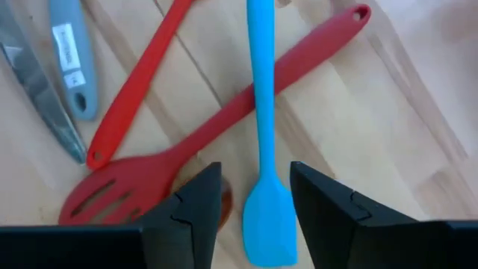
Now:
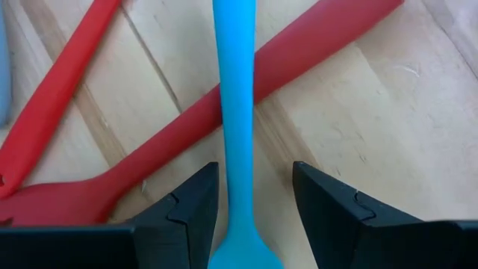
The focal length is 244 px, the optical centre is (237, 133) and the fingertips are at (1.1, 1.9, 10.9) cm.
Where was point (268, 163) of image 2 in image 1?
[280, 136]
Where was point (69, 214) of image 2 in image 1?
[145, 180]
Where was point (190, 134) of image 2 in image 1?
[230, 119]
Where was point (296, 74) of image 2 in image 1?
[296, 79]
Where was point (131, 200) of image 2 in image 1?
[189, 166]
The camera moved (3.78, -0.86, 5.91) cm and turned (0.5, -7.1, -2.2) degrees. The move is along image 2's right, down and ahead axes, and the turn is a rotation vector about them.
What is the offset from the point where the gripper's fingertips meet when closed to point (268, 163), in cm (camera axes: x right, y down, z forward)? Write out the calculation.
In image 1: (280, 136)
Lens distortion: small
Without the rotation = (280, 136) rotated by (-0.5, 7.1, 2.2) degrees = (312, 141)
Parallax in x = 312 - 268 = 44 px
Pixels from centre = 312 - 237 = 75 px
Depth = (focal length · move right - pixels from centre · move ahead) / parallax = (244 · 3.78 - 75 · 5.91) / 44 = (922.32 - 443.25) / 44 = 479.07 / 44 = 10.9 cm
Right of the camera = (x - centre x) · depth / focal length = (268 - 237) · 10.9 / 244 = 1.4 cm
Down from the camera = (y - centre y) · depth / focal length = (163 - 133) · 10.9 / 244 = 1.3 cm
From the fingertips = (right, down, depth) - fingertips = (1.4, 1.3, 10.9) - (1.1, 1.9, 10.9) = (0.3, -0.6, 0.0) cm
Between the fingers? yes
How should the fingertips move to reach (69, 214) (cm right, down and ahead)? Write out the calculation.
In image 1: (145, 180)
Lens distortion: small
Without the rotation = (145, 180) rotated by (-0.5, 7.1, 2.2) degrees = (176, 178)
Parallax in x = 176 - 69 = 107 px
Pixels from centre = 176 - 237 = -61 px
Depth = (focal length · move right - pixels from centre · move ahead) / parallax = (244 · 3.78 - (-61) · 5.91) / 107 = (922.32 - (-360.51)) / 107 = 1282.83 / 107 = 12.0 cm
Right of the camera ≈ -8.4 cm
Down from the camera ≈ 4.1 cm
From the fingertips = (right, down, depth) - fingertips = (-8.4, 4.1, 12.0) - (1.1, 1.9, 10.9) = (-9.5, 2.2, 1.1) cm
Between the fingers? no
